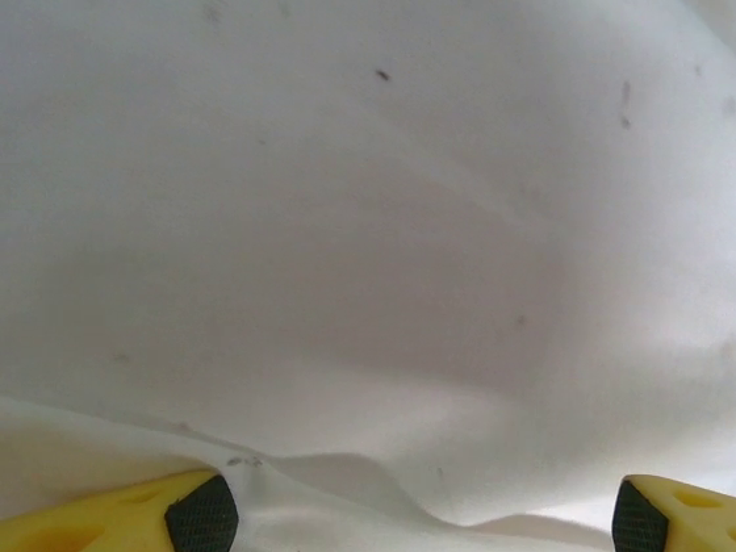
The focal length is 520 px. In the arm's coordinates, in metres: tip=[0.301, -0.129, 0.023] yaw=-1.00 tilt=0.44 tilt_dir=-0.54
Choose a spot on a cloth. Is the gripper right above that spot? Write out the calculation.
Cloth: at (454, 259)
Where the gripper would land: (393, 464)
Gap right in the picture ≈ 0.013 m
Gap up in the picture ≈ 0.041 m
Picture right, in the arm's axes = (cos(yaw), sin(yaw)) = (cos(-1.00), sin(-1.00)) = (0.540, -0.841)
Picture up, in the arm's axes = (-sin(yaw), cos(yaw)) = (0.841, 0.540)
Move = gap right × picture right + gap up × picture up = 0.013 × (0.540, -0.841) + 0.041 × (0.841, 0.540) = (0.042, 0.011) m
Target = tip + move = (0.301, -0.129) + (0.042, 0.011) = (0.343, -0.118) m
Length of the move = √(0.042² + 0.011²) = 0.043 m
Lined up (within 0.02 m)? 0.043 ≥ 0.02, so no
